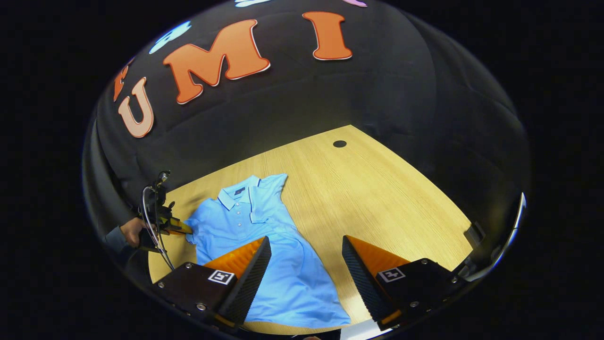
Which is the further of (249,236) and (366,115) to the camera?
(366,115)

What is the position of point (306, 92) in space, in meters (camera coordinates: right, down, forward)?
(0.013, -0.324, 0.461)

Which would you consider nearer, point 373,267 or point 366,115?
point 373,267

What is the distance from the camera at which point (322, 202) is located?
35.6 cm

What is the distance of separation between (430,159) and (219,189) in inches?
36.44

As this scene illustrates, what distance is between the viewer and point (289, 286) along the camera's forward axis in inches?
8.05

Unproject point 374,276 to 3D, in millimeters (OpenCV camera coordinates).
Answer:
(44, 72, 64)

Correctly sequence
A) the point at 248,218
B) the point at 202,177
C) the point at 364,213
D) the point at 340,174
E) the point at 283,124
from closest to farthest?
the point at 364,213
the point at 248,218
the point at 340,174
the point at 283,124
the point at 202,177

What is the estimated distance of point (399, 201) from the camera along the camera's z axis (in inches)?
11.68

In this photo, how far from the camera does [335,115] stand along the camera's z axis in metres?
0.563

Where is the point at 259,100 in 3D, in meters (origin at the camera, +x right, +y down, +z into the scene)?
(-0.148, -0.283, 0.444)

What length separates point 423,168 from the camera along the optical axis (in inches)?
22.80

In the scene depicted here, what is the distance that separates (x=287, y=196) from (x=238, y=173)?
10.28 inches

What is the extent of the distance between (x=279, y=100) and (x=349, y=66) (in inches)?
11.91

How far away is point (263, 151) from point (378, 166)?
1.473ft

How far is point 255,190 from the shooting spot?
425 mm

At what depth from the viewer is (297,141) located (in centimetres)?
62.2

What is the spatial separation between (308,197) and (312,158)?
0.584 feet

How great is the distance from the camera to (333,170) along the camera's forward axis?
17.27 inches

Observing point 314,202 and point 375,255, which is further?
point 314,202

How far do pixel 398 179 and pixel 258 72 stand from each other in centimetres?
55.2

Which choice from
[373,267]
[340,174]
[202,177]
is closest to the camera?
[373,267]

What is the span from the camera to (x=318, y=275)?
217 millimetres
